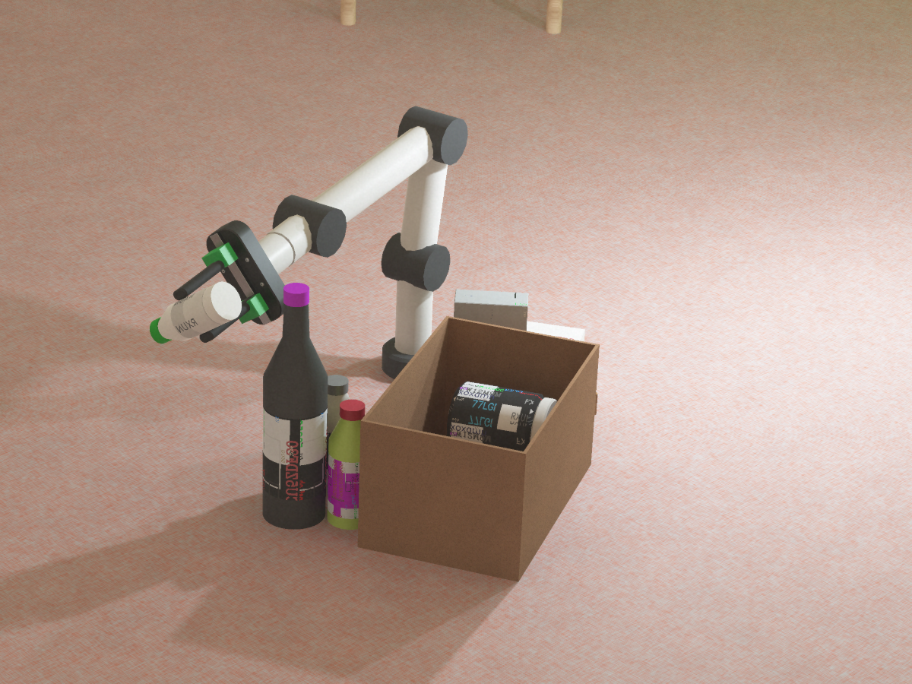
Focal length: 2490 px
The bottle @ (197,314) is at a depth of 2.86 m.
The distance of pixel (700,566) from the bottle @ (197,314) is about 0.66 m.
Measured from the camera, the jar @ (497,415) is 3.03 m away.
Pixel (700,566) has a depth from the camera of 2.93 m.
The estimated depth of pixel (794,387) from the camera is 3.35 m.
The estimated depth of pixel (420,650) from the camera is 2.75 m.
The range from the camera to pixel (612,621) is 2.82 m.
